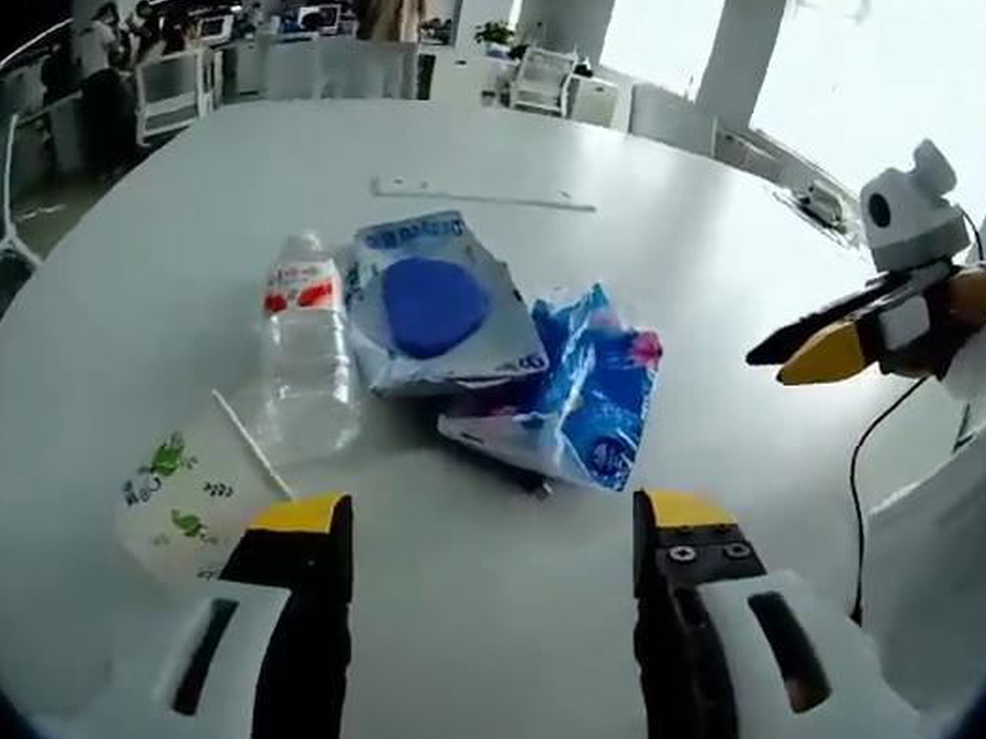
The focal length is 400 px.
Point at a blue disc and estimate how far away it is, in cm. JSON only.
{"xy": [437, 305], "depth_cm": 28.3}
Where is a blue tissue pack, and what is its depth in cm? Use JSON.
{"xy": [605, 382], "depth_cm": 23.4}
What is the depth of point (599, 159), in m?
0.743
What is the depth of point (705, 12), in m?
2.271
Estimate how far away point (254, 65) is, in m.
3.378
